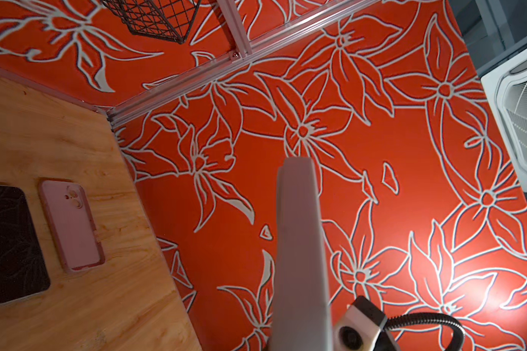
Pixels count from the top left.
- how wide is the pink case near (64, 199), more than 5cm?
- Yes
- how long the pink case near (64, 199) is? (in cm)
- Maybe 14.9cm.
- Between the phone near (8, 262) and the pink case near (64, 199), which is at greater depth?
- It would be the pink case.
